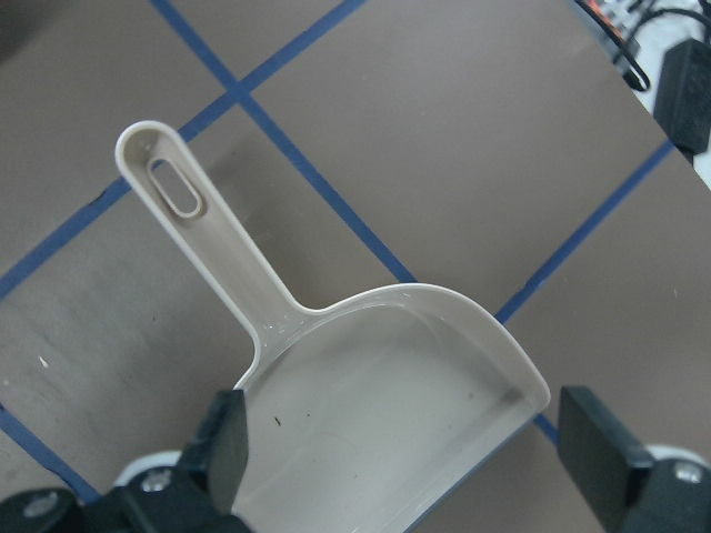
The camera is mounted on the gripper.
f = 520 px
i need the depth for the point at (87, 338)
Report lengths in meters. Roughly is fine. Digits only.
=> 0.32
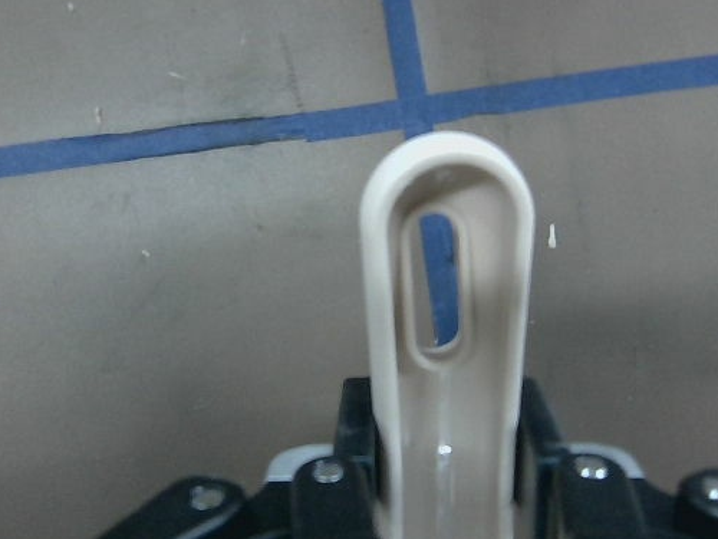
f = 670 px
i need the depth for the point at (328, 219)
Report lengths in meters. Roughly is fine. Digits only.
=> 0.23
